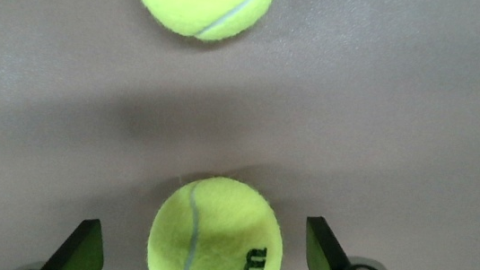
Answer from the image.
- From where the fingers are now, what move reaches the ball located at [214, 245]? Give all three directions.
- Right 0.5 cm, down 0.0 cm, back 1.8 cm.
